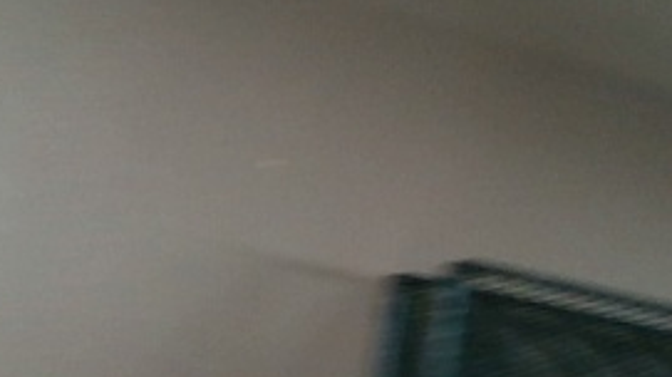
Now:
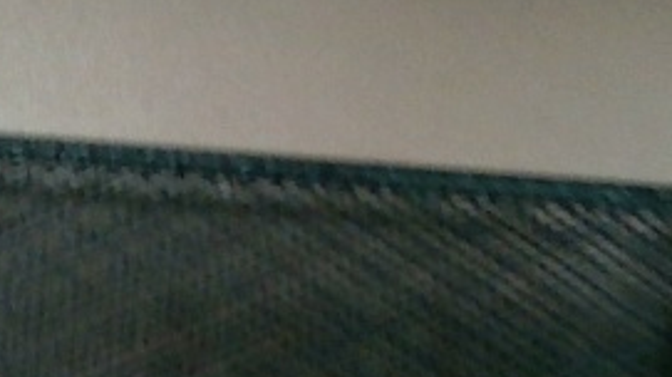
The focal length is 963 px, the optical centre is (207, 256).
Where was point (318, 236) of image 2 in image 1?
out of view
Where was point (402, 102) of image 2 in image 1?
out of view
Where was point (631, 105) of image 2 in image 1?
out of view
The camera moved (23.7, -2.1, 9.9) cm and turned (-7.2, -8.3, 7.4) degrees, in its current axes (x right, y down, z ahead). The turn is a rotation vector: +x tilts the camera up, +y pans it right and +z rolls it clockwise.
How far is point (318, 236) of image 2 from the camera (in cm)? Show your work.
Same point in image 1: out of view, so can't triangulate
Depth ≈ 24.2 cm
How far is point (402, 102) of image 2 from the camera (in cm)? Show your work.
Same point in image 1: out of view, so can't triangulate
Depth ≈ 24.3 cm
